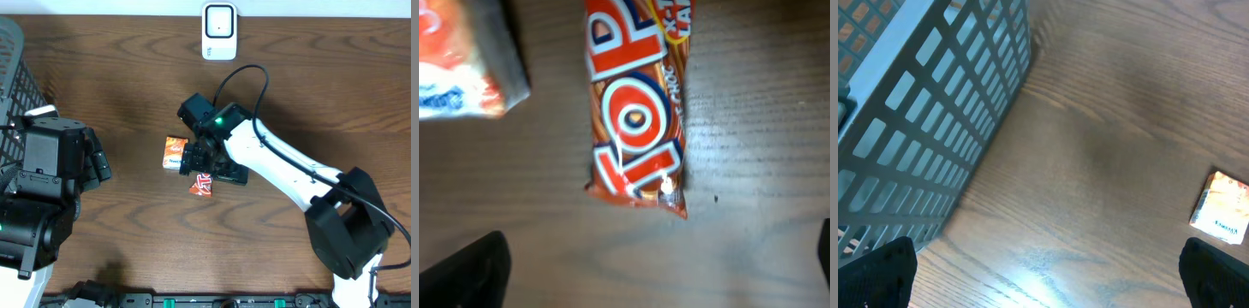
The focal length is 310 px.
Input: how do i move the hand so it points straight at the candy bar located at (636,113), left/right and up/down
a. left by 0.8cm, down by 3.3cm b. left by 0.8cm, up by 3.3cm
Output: b.
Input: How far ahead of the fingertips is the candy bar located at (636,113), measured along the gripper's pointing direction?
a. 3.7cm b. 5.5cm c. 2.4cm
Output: a.
